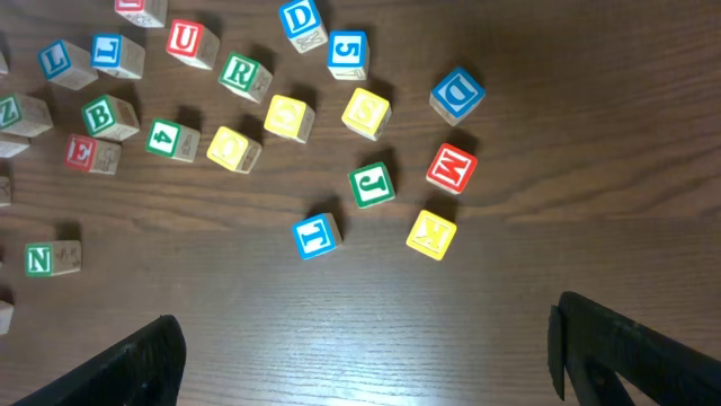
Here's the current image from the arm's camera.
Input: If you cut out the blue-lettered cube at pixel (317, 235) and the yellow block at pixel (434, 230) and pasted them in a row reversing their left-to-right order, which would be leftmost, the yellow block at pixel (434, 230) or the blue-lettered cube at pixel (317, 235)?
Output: The yellow block
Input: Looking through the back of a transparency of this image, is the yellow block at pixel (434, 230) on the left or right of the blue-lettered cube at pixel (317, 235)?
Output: Left
